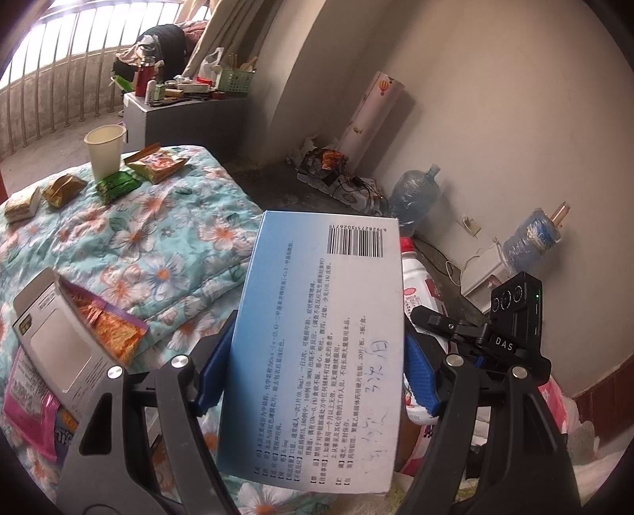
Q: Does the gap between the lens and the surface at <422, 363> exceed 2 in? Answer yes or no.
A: yes
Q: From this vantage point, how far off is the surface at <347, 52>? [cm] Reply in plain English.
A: Along the camera's viewing axis, the surface at <347, 52> is 111.3 cm out.
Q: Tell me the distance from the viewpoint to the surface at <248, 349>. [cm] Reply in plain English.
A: The distance from the camera to the surface at <248, 349> is 8.8 cm.
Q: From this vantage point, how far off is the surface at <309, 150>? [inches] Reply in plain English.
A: Looking through the camera, the surface at <309, 150> is about 54.7 in away.
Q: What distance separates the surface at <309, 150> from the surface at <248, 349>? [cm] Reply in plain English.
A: The segment joining the surface at <309, 150> and the surface at <248, 349> has a length of 145.5 cm.
